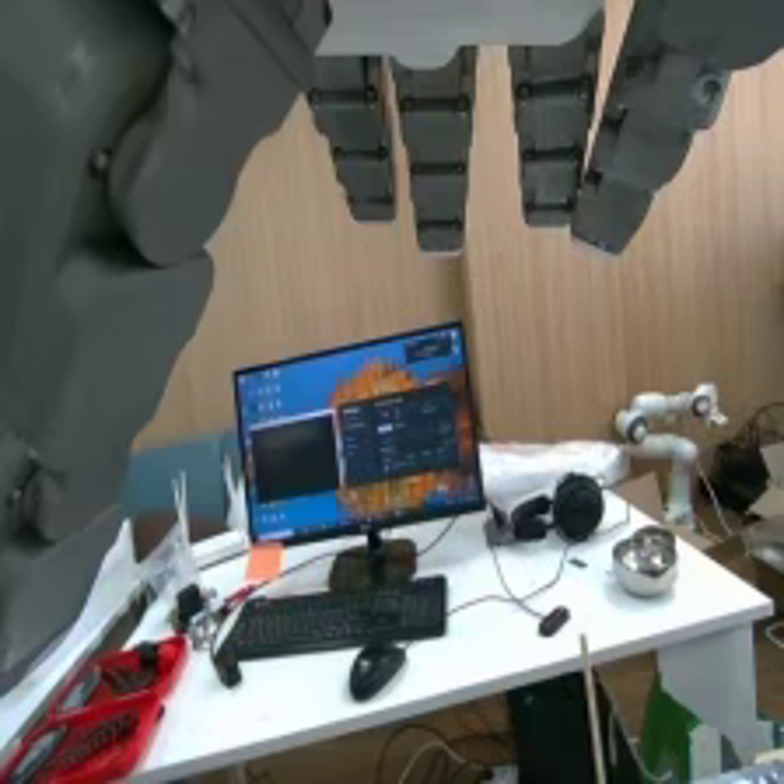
- Shooting from very close at one fixed distance, which of the monitor or the shiny metal bowl seen at 645,561 would need fewer photos stitched together to cover all of it?
Options: the shiny metal bowl | the monitor
- the shiny metal bowl
- If the robot must push one through a tight opening, which is the safer choice, the monitor or the shiny metal bowl seen at 645,561?
Options: the monitor | the shiny metal bowl
- the shiny metal bowl
